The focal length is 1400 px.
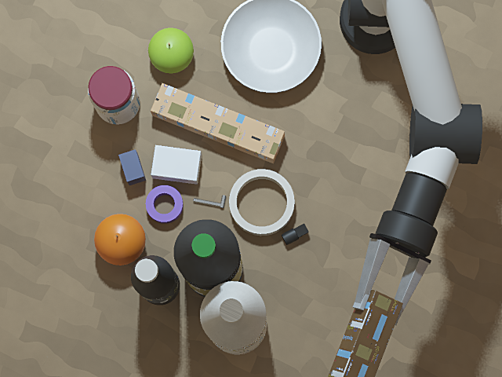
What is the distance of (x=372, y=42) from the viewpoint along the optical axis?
6.928 feet

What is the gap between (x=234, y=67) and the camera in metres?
2.119

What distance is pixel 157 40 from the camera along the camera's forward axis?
2093 mm

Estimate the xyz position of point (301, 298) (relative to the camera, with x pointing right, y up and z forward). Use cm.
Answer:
(7.6, -16.3, 208.8)

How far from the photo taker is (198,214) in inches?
83.08

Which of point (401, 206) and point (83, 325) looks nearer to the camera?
point (401, 206)

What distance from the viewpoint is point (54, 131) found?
6.999ft

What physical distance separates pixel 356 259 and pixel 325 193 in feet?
0.360

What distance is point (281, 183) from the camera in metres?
2.091

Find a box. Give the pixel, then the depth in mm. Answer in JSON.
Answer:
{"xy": [217, 123], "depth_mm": 2093}

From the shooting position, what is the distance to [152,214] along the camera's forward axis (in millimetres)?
2092

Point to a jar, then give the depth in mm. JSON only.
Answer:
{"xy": [114, 95], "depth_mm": 2030}

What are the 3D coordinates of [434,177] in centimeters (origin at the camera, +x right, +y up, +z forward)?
(24.3, 1.5, 185.4)

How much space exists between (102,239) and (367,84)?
46.9 centimetres

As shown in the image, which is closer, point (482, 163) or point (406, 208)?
point (406, 208)

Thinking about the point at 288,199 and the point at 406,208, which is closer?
the point at 406,208

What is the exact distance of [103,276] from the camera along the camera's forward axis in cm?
209.8

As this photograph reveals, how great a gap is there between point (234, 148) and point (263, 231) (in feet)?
0.455

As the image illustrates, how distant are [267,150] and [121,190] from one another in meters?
0.231
